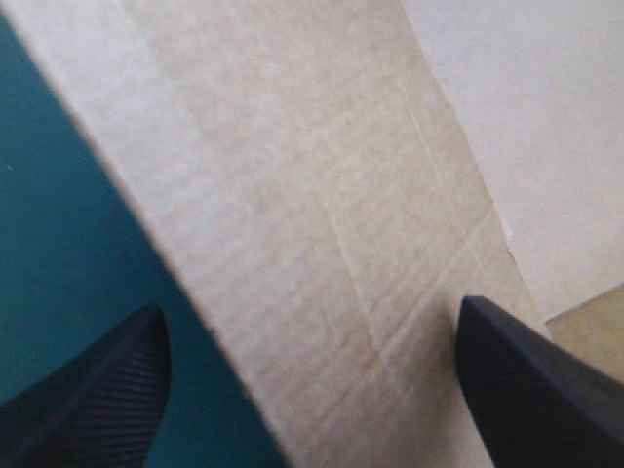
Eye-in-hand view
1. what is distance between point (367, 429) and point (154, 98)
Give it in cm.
roughly 7.5 cm
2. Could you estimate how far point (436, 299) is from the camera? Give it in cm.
roughly 12.7 cm
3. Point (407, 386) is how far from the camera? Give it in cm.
roughly 10.9 cm
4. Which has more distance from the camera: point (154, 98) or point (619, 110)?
point (619, 110)
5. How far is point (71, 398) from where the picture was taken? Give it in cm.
roughly 7.7 cm
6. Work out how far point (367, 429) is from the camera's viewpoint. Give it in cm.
roughly 9.7 cm
